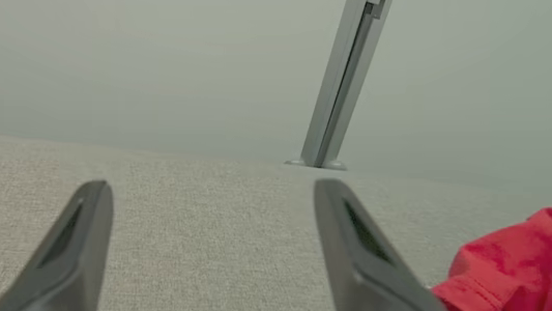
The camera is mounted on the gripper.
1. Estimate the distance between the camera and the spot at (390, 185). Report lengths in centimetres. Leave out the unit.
49.4
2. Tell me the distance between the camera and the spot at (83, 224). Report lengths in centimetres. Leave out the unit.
8.9
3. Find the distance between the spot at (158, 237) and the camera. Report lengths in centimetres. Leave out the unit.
32.1
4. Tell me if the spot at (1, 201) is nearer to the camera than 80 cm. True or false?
True
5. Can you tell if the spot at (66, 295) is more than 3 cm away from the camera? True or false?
True
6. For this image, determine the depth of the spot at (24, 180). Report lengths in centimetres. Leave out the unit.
34.4
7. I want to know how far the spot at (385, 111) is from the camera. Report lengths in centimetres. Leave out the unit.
82.2
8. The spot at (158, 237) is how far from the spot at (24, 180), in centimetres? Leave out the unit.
11.2
